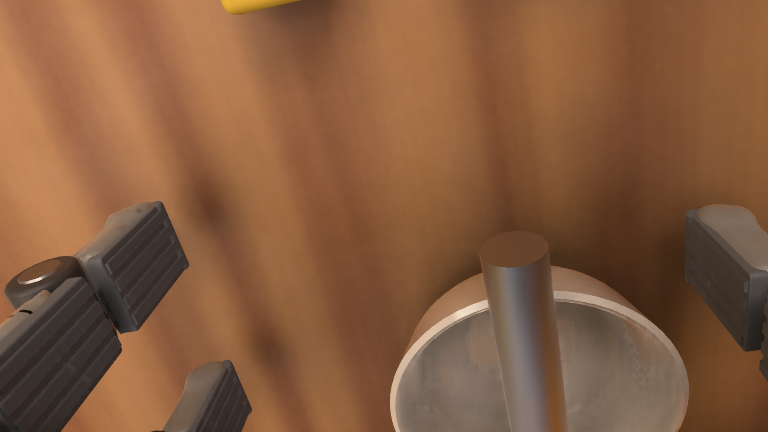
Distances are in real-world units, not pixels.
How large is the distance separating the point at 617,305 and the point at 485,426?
0.070 metres

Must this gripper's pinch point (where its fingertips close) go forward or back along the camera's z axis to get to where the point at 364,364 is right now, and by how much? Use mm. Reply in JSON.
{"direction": "forward", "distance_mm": 37}

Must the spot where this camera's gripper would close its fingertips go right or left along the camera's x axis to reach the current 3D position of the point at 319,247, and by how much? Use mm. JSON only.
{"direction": "left", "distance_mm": 32}

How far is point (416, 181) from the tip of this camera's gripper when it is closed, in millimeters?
28

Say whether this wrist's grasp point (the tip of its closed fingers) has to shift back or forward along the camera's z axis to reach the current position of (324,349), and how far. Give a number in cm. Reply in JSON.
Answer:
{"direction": "forward", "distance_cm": 3.5}

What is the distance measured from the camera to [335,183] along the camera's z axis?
0.519 ft

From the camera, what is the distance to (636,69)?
0.138 meters

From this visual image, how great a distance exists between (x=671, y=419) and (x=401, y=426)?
0.070 metres

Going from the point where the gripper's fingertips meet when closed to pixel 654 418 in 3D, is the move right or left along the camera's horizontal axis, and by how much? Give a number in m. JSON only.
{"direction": "right", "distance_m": 0.060}

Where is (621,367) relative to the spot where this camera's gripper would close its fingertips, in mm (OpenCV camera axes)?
(56, 27, 12)

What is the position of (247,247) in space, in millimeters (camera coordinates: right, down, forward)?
(-41, 10, 170)

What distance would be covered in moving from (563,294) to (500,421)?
0.069m

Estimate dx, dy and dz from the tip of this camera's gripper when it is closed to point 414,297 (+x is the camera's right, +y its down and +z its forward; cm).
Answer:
(-0.4, 0.8, 2.2)

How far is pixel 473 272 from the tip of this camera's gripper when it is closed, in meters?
0.021

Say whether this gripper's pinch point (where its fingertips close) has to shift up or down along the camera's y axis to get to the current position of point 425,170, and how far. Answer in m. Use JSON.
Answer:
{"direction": "up", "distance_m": 0.030}

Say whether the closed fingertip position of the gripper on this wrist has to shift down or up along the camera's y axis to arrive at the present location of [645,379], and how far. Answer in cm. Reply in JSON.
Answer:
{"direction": "down", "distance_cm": 2.8}

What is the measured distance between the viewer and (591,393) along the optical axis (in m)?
0.172

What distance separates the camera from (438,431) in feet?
0.552

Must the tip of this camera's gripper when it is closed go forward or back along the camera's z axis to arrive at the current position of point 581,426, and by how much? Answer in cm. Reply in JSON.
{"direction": "forward", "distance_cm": 1.9}

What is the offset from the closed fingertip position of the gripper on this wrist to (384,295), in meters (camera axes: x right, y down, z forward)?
(-0.013, 0.007, 0.023)
